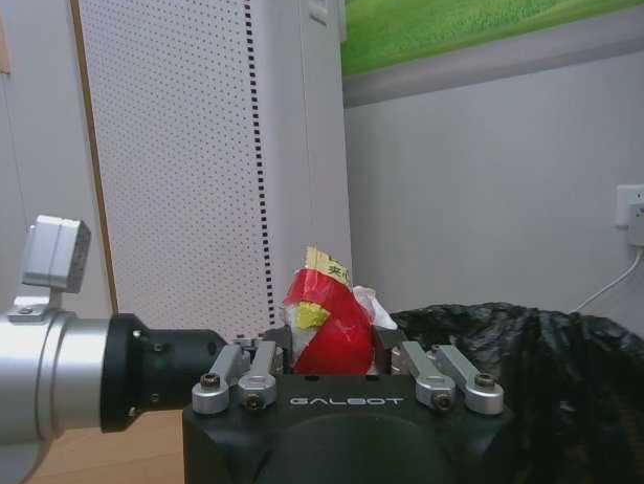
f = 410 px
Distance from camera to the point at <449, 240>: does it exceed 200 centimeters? no
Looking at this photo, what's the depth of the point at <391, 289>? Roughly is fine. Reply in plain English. I'd say 116 centimeters.
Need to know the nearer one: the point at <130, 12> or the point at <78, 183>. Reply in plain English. I'd say the point at <130, 12>.
